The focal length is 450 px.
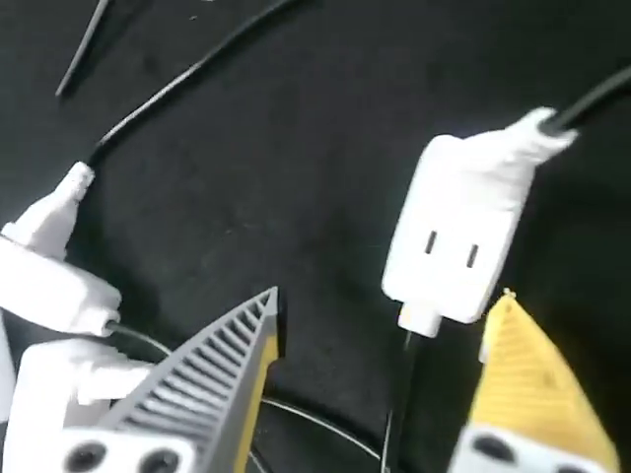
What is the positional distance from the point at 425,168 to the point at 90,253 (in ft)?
0.447

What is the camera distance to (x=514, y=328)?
4.20 inches

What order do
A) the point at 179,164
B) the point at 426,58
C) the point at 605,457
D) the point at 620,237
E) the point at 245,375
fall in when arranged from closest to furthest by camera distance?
the point at 605,457 < the point at 245,375 < the point at 620,237 < the point at 426,58 < the point at 179,164

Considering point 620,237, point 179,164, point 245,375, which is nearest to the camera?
point 245,375

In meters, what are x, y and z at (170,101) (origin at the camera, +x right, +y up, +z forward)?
(-0.055, 0.053, 0.183)

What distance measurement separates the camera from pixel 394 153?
0.154 metres

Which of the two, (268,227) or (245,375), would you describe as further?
(268,227)

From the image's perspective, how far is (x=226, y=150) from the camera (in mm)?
173

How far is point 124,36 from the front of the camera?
195 mm

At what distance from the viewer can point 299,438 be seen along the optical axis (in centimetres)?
15.0

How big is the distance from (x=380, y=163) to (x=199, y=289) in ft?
0.264

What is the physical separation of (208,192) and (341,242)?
0.183ft

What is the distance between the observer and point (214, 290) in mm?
166

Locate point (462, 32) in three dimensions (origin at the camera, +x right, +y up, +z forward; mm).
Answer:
(54, 68, 153)

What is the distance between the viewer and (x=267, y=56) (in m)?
0.174

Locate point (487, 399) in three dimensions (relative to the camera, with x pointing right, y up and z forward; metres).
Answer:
(0.035, -0.032, 0.086)

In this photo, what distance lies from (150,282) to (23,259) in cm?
4.4

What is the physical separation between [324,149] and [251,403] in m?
0.095

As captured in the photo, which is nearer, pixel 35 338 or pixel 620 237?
pixel 620 237

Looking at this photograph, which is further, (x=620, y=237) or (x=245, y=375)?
(x=620, y=237)

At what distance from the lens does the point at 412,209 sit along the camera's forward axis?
0.432 feet

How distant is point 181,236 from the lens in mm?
173

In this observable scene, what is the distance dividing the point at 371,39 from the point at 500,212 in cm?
8.0
